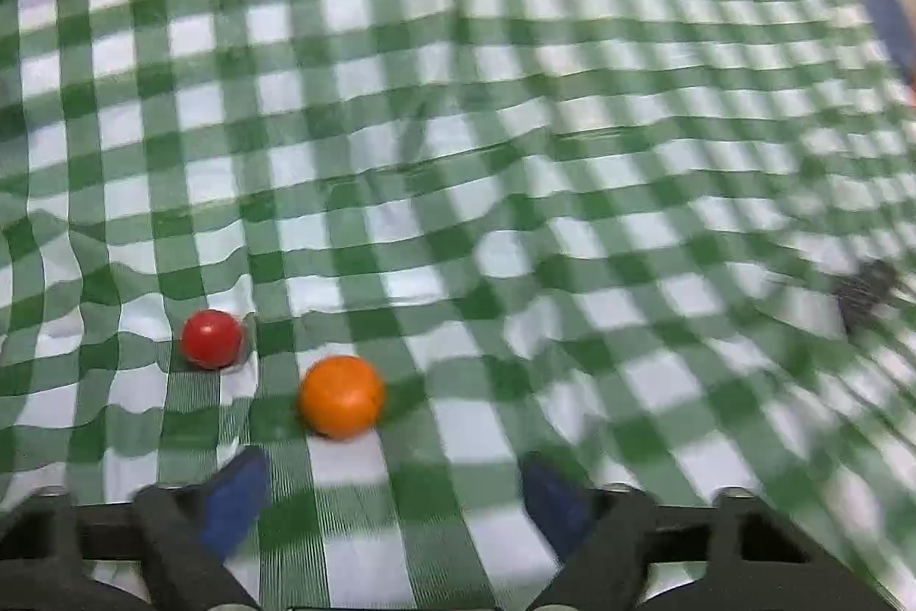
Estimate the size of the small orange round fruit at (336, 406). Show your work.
True size ≈ 3.8 cm
Opposite edges: (323, 435), (358, 358)
Size in the image = √((358 − 323)² + (435 − 358)²) = 85 px
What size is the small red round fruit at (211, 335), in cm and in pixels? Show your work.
True size ≈ 3.1 cm
Opposite edges: (204, 368), (218, 309)
Size in the image = √((218 − 204)² + (368 − 309)²) = 61 px
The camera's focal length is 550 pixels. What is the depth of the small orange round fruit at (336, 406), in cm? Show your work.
Distance from the camera = focal length × true size / size in the image = 550 × 3.8 / 85 = 24.6 cm
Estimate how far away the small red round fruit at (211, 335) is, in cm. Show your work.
Distance from the camera = focal length × true size / size in the image = 550 × 3.1 / 61 = 28.0 cm
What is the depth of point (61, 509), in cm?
7.8
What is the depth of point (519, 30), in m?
0.405
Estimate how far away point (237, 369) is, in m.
0.272
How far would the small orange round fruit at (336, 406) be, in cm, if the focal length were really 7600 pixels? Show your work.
Distance from the camera = focal length × true size / size in the image = 7600 × 3.8 / 85 = 339.8 cm
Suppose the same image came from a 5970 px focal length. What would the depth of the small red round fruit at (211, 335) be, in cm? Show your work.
Distance from the camera = focal length × true size / size in the image = 5970 × 3.1 / 61 = 303.4 cm
